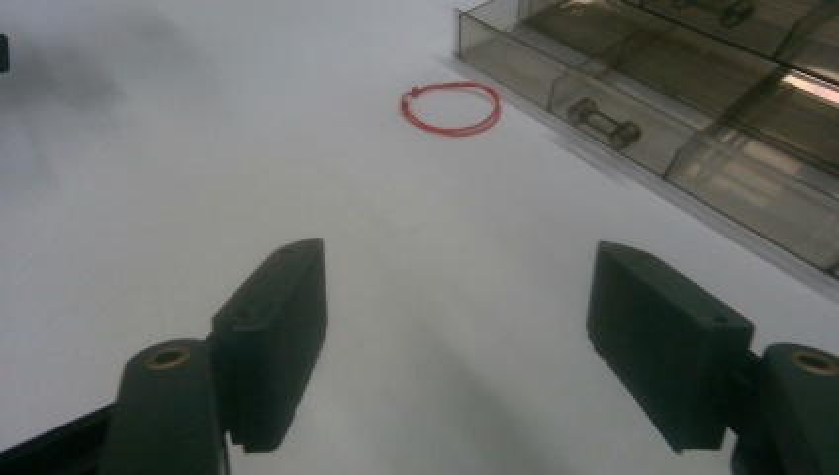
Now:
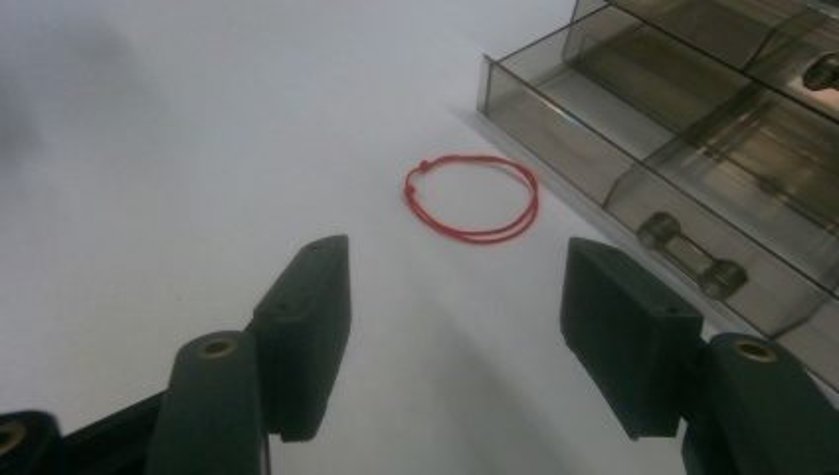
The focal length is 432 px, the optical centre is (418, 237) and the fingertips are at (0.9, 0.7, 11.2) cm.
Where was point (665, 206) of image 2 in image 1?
[585, 93]
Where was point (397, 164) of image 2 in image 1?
[394, 91]
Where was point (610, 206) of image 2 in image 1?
[552, 109]
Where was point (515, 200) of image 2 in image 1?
[484, 109]
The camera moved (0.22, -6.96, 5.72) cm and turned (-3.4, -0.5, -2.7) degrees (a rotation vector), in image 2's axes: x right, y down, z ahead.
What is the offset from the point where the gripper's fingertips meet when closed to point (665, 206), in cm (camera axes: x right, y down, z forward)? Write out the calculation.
Match in image 1: (585, 93)
Lens distortion: small
Without the rotation = (585, 93) rotated by (3.4, 0.5, 2.7) degrees = (600, 72)
Shift in y = 72 − 206 = -134 px
Pixels from centre = 72 − 237 = -165 px
Depth = (focal length × move down − pixels from centre × move ahead) ÷ shift = (432 × (-6.96) − (-165) × 5.72) ÷ (-134) = (-3006.72 − (-943.8)) ÷ (-134) = -2062.92 ÷ (-134) = 15.4 cm
Right of the camera = (x − centre x) × depth ÷ focal length = (665 − 418) × 15.4 ÷ 432 = 8.8 cm
Down from the camera = (y − centre y) × depth ÷ focal length = (206 − 237) × 15.4 ÷ 432 = -1.1 cm
Offset = (right, down, depth) − fingertips = (8.8, -1.1, 15.4) − (0.9, 0.7, 11.2) = (7.9, -1.8, 4.2) cm
Between the fingers? no
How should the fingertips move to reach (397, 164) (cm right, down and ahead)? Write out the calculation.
Match in image 1: (394, 91)
Lens distortion: small
Without the rotation = (394, 91) rotated by (3.4, 0.5, 2.7) degrees = (405, 61)
Shift in y = 61 − 164 = -103 px
Pixels from centre = 61 − 237 = -176 px
Depth = (focal length × move down − pixels from centre × move ahead) ÷ shift = (432 × (-6.96) − (-176) × 5.72) ÷ (-103) = (-3006.72 − (-1006.72)) ÷ (-103) = -2000 ÷ (-103) = 19.4 cm
Right of the camera = (x − centre x) × depth ÷ focal length = (397 − 418) × 19.4 ÷ 432 = -0.9 cm
Down from the camera = (y − centre y) × depth ÷ focal length = (164 − 237) × 19.4 ÷ 432 = -3.3 cm
Offset = (right, down, depth) − fingertips = (-0.9, -3.3, 19.4) − (0.9, 0.7, 11.2) = (-1.8, -4.0, 8.2) cm
Between the fingers? no
